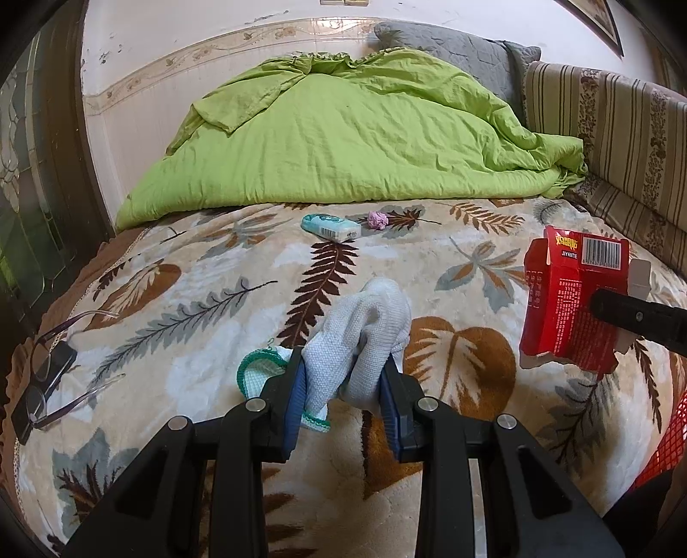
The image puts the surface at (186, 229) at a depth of 449 millimeters.
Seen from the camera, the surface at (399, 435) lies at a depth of 71 millimeters.
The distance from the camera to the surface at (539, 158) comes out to 505 millimeters.
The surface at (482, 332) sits 212 millimeters from the camera.
